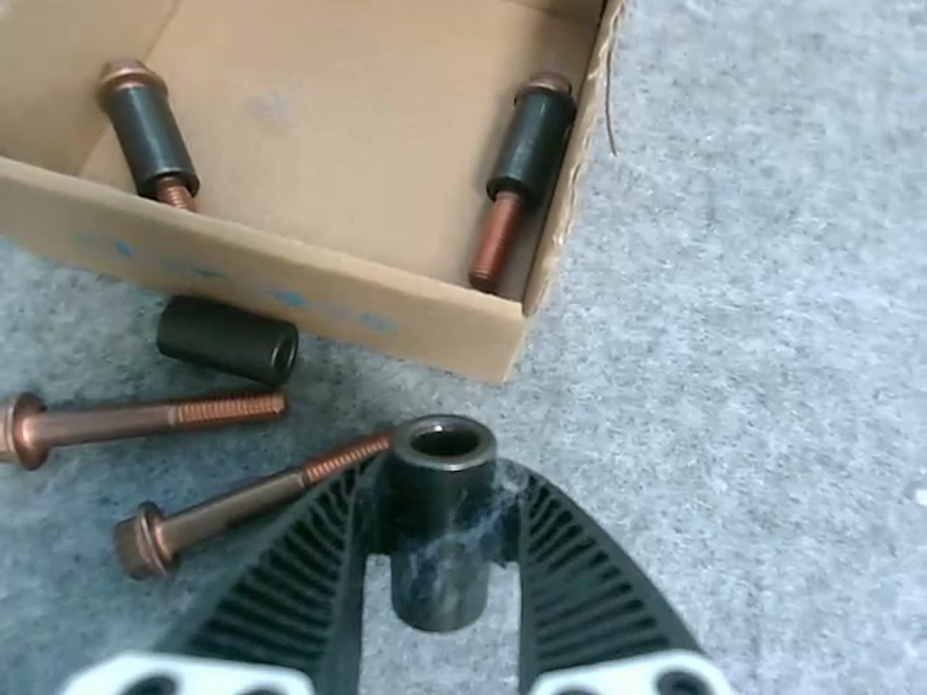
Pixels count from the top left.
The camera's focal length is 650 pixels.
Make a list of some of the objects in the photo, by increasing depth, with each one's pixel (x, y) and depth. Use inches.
1. copper bolt: [148, 543], 6.4 in
2. copper bolt: [28, 433], 6.7 in
3. copper bolt: [171, 191], 7.8 in
4. copper bolt: [487, 270], 7.8 in
5. copper bolt: [119, 74], 8.0 in
6. copper bolt: [554, 81], 8.3 in
7. cardboard box: [344, 151], 8.6 in

